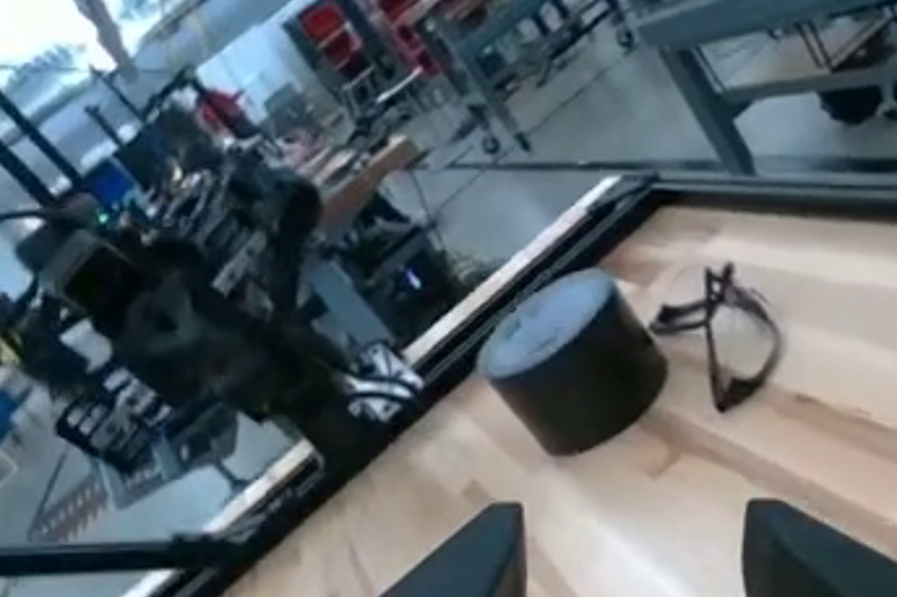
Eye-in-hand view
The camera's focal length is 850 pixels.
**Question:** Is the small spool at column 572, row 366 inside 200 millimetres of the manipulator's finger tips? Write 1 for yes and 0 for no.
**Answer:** 0

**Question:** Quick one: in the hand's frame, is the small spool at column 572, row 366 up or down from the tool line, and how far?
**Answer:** down: 106 millimetres

